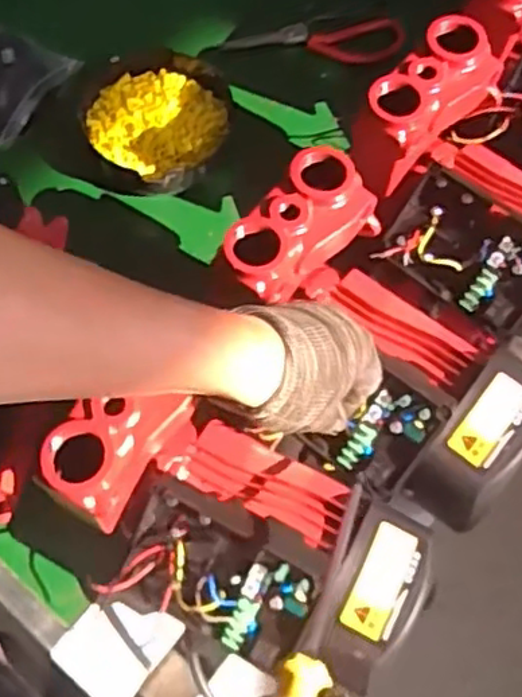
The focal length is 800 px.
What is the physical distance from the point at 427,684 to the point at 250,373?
1.04 meters

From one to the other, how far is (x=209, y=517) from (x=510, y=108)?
422 millimetres

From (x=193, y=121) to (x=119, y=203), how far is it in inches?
4.12

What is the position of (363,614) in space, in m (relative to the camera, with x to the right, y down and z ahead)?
(0.062, 0.160, 0.498)

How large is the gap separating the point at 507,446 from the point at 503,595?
0.85 m

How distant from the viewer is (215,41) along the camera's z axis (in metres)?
0.82

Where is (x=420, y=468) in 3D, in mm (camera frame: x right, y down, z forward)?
(107, 81, 551)

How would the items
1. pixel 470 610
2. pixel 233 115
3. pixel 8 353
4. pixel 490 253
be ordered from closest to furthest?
pixel 8 353 < pixel 490 253 < pixel 233 115 < pixel 470 610

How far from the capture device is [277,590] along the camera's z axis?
0.49 m

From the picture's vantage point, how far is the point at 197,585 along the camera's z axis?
517 millimetres

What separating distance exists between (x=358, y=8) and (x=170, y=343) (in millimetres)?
583

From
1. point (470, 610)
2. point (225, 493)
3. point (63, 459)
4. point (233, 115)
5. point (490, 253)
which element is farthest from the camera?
point (470, 610)

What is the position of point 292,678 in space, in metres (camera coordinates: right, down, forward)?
(0.014, 0.152, 0.381)

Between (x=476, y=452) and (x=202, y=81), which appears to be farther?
(x=202, y=81)

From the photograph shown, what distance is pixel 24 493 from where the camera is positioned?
627mm

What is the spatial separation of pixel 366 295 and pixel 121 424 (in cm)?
23.0

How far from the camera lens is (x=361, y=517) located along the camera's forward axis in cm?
52.5

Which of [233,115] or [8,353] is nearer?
[8,353]

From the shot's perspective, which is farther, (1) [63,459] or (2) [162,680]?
(2) [162,680]

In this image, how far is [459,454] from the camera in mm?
539

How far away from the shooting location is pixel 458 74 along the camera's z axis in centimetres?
55.9

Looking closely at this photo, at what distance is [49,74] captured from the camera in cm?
73.8

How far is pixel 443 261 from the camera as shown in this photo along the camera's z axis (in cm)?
62.2
